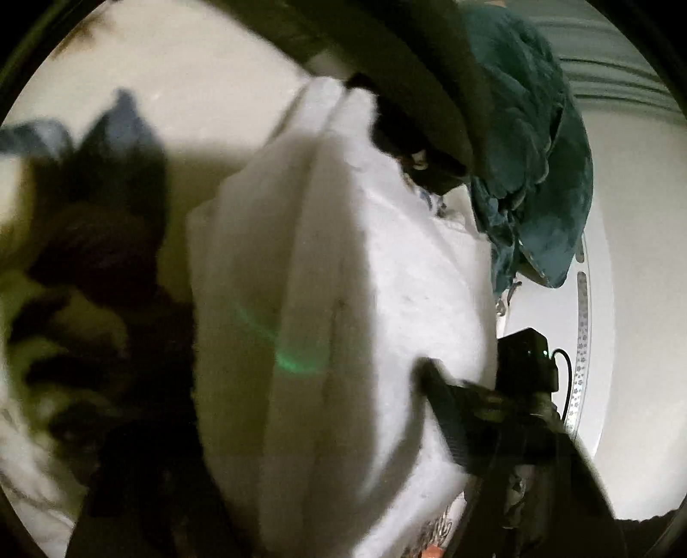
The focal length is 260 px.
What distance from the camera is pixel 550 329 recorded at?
0.75m

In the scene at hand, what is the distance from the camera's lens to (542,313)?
0.78m

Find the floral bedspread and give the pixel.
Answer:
(180, 86)
